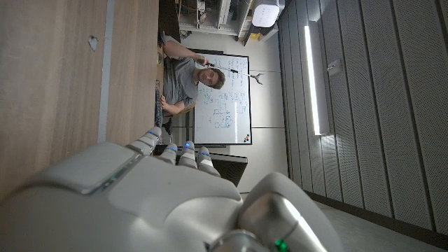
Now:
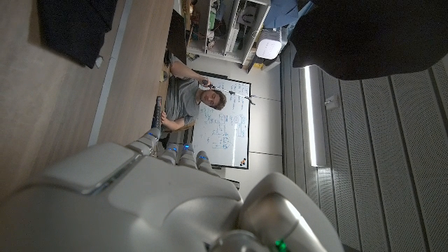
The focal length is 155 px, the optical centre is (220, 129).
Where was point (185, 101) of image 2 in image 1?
[183, 83]
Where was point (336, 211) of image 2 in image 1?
[340, 175]
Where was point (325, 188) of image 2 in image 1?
[329, 155]
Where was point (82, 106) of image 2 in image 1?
[85, 94]
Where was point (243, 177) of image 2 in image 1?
[248, 153]
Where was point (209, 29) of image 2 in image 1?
[199, 0]
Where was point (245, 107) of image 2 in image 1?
[244, 82]
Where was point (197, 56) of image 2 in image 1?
[190, 32]
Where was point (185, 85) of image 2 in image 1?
[181, 65]
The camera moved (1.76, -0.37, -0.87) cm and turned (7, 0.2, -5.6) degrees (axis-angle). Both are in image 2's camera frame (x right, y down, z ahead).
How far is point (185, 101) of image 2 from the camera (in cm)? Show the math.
In image 1: (183, 83)
Lens distortion: small
Corrected for the turn = (183, 83) rotated by (-7, -0.2, 5.6) degrees = (187, 100)
Shift in x = 187 - 185 = 2 px, too small to triangulate
Depth by eye ≈ 139.0 cm
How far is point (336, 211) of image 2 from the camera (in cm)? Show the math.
In image 1: (340, 175)
Lens distortion: small, but non-square pixels can throw off triangulation
Depth by eye ≈ 139.1 cm
